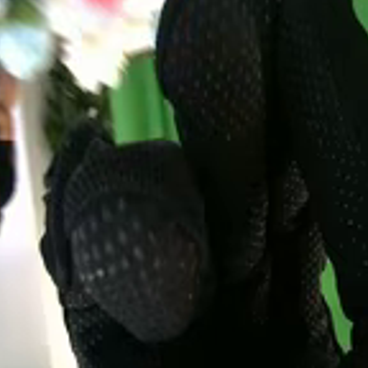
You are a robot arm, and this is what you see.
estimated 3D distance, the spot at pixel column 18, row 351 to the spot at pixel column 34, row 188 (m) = 1.03
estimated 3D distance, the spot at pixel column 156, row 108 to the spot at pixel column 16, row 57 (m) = 1.21
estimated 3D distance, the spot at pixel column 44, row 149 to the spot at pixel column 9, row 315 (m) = 1.10
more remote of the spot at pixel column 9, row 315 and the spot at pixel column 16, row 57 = spot at pixel column 9, row 315
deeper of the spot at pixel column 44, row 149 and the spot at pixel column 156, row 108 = spot at pixel column 44, row 149
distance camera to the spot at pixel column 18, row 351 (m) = 3.28
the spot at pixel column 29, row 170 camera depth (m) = 3.14
